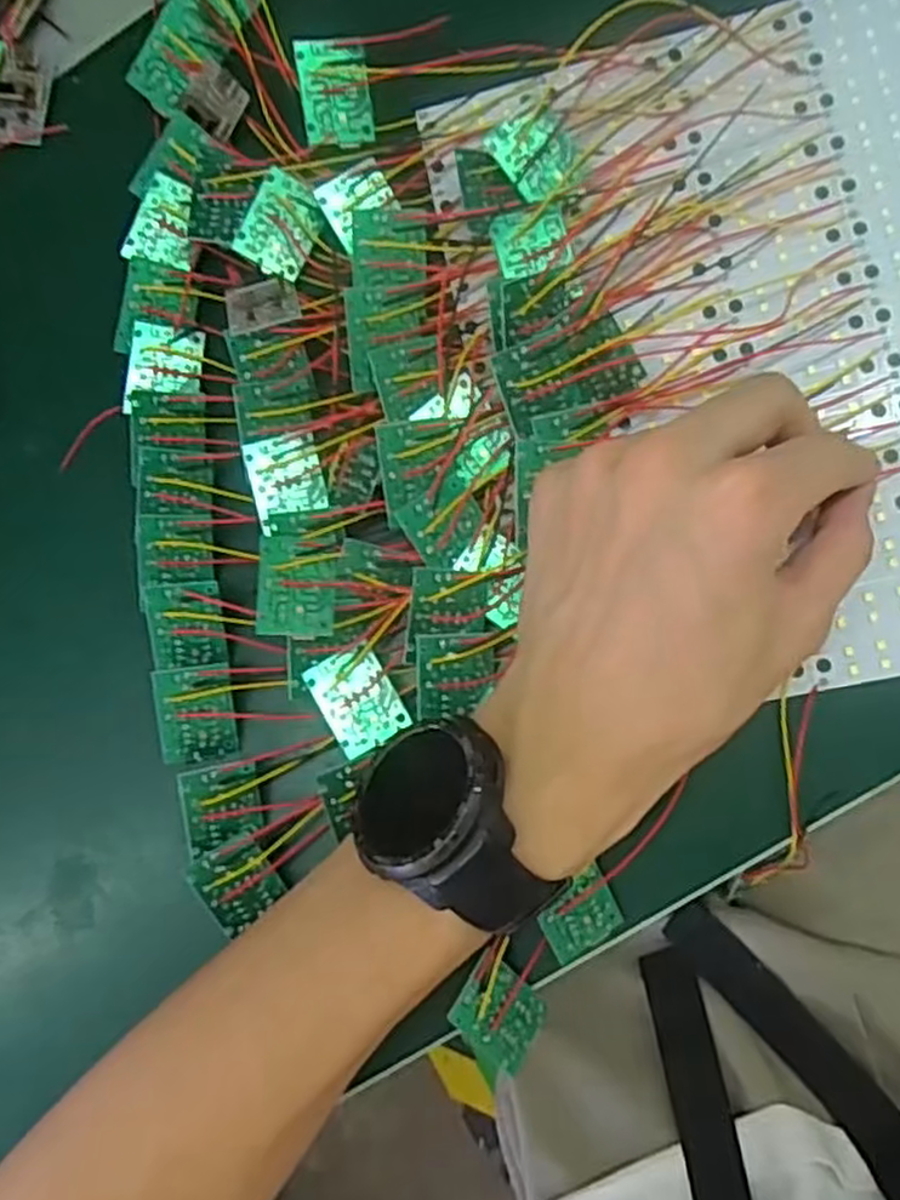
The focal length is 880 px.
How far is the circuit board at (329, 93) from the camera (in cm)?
32.7
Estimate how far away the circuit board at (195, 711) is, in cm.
31.4
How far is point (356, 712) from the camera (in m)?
0.301
